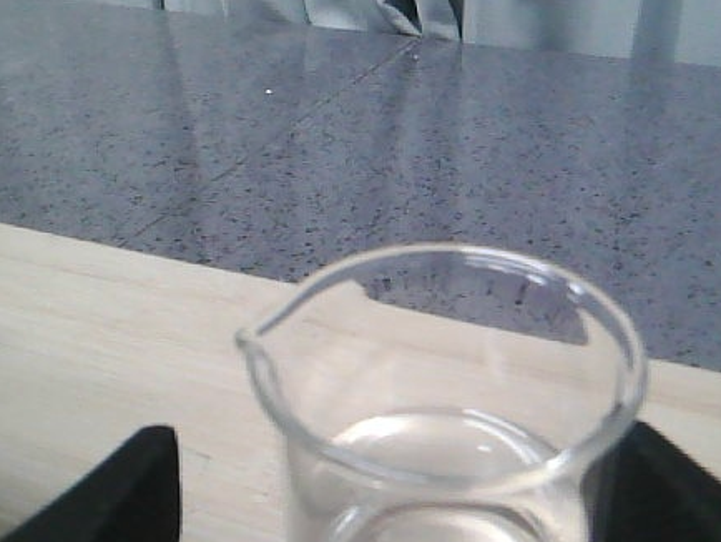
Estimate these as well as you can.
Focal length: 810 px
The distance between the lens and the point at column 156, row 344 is 0.206m.
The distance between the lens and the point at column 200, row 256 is 0.284m.
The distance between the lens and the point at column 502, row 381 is 0.189m.
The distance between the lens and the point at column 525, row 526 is 0.144m.
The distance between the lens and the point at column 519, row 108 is 0.411m.
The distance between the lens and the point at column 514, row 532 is 0.143m.
